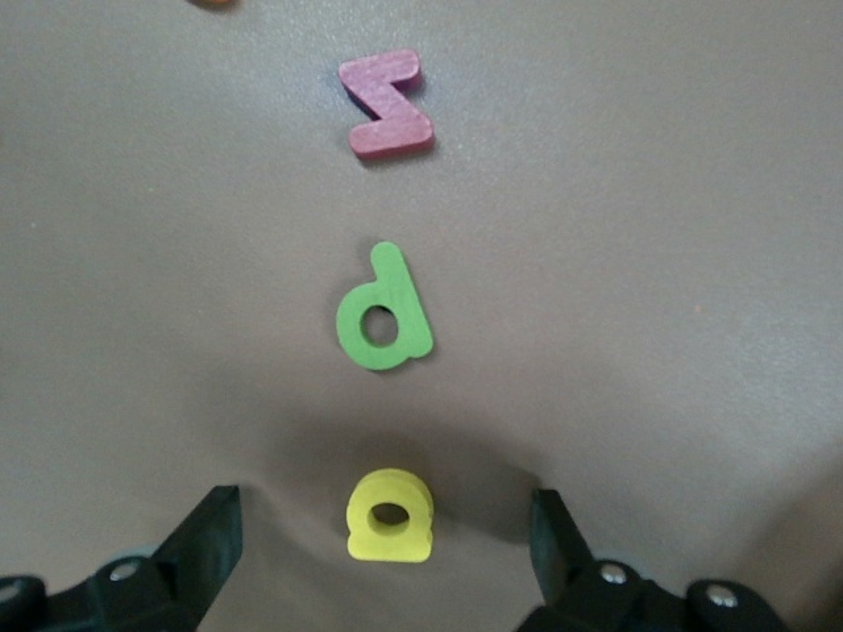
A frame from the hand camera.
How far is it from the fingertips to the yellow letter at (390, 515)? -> 13 millimetres from the fingertips.
